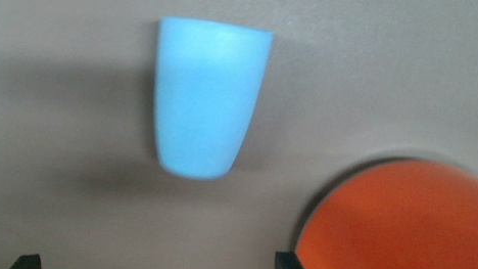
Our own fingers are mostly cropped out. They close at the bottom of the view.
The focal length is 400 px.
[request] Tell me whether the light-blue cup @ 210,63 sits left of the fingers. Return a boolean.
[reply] False
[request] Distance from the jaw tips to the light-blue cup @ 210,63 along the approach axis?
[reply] ~0.089 m.
